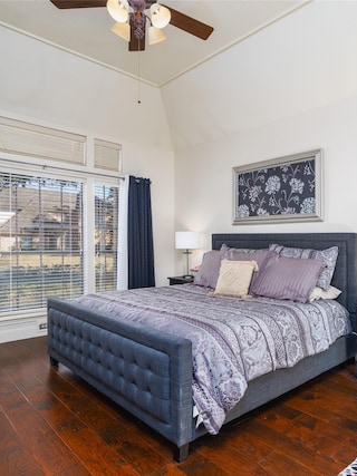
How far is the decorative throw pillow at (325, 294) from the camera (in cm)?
333.2
